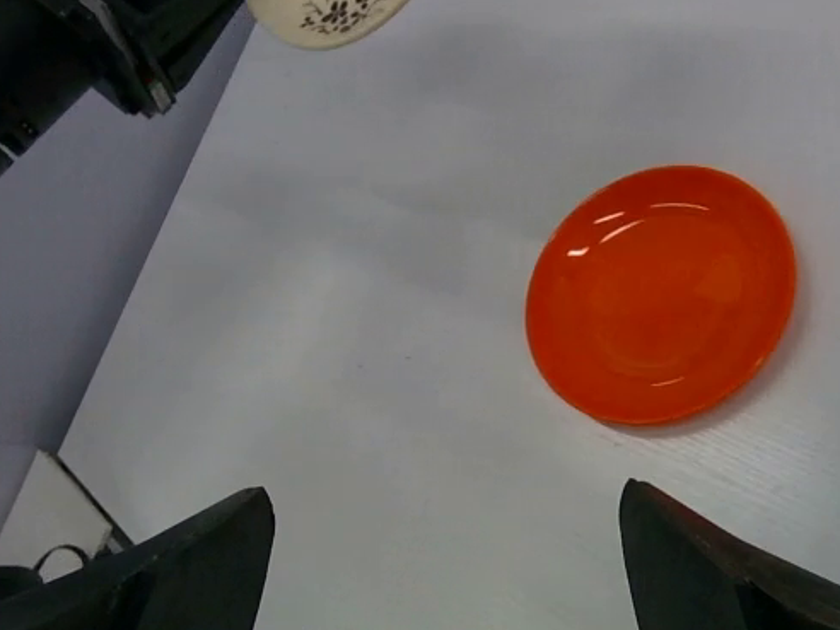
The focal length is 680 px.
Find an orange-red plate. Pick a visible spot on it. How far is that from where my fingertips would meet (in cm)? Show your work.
Where the fingertips would meet: at (445, 498), depth ≈ 14.9 cm
Orange-red plate: at (661, 291), depth ≈ 37.8 cm
Ahead = object depth - fingertip depth = 37.8 - 14.9 = 22.9 cm
Right of the fingertips ≈ 11.3 cm
Down from the fingertips ≈ -8.7 cm
Total distance = √(ahead² + right² + down²) = √(22.9² + 11.3² + (-8.7)²) = 27.0 cm
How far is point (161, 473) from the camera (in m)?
0.605
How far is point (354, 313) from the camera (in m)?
0.515
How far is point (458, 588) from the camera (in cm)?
41.1
